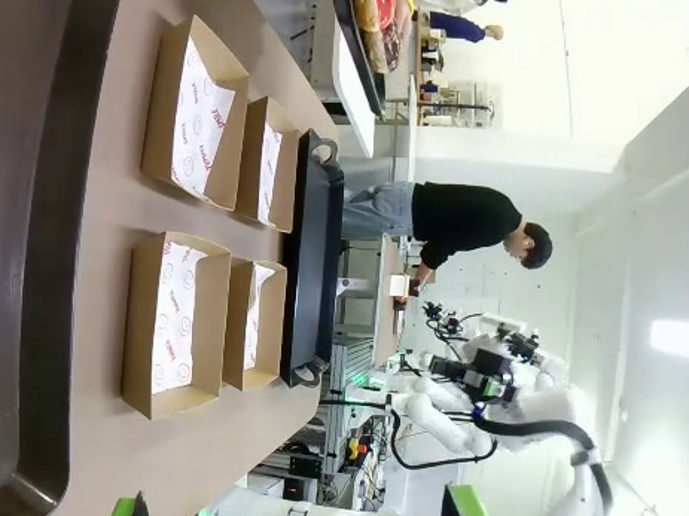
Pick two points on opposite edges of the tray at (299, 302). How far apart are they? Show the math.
Actual size ≈ 40.9 cm
Edge pixels: (301, 383), (320, 139)
Size in pixels = √((320 − 301)² + (383 − 139)²) = 245 px
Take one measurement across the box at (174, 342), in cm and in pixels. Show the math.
Actual size ≈ 15.6 cm
Edge pixels: (169, 413), (183, 234)
Size in pixels = √((183 − 169)² + (413 − 234)²) = 180 px
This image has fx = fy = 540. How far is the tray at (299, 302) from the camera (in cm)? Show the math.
Distance = focal length × actual size ÷ size in pixels = 540 × 40.9 ÷ 245 = 90.1 cm
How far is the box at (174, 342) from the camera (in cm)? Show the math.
Distance = focal length × actual size ÷ size in pixels = 540 × 15.6 ÷ 180 = 46.8 cm
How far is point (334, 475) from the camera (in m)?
2.742
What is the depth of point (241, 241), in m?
0.609
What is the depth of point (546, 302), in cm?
432.9
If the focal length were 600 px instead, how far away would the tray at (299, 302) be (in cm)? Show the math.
Distance = focal length × actual size ÷ size in pixels = 600 × 40.9 ÷ 245 = 100.2 cm
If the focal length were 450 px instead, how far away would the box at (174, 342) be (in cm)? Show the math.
Distance = focal length × actual size ÷ size in pixels = 450 × 15.6 ÷ 180 = 39.0 cm
